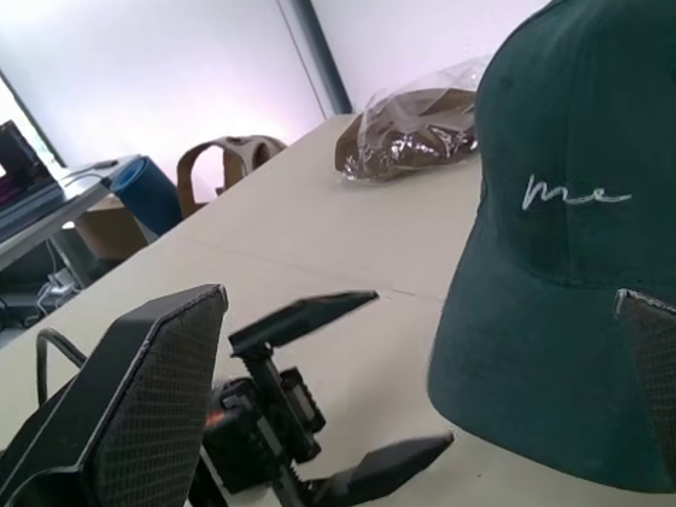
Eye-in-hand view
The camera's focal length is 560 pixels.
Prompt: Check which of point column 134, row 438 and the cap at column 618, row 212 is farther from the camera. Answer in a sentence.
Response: It would be the cap at column 618, row 212.

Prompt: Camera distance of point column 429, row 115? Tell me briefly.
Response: 70 centimeters from the camera.

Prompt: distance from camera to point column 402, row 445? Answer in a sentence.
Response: It's 26 centimeters away.

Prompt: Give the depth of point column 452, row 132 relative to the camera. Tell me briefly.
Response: Close to 67 centimeters.

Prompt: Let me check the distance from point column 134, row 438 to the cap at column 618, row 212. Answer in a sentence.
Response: That's roughly 18 centimeters.

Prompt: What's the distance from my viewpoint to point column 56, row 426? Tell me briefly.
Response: 6 centimeters.

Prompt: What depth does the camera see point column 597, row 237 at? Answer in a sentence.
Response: Its depth is about 20 centimeters.

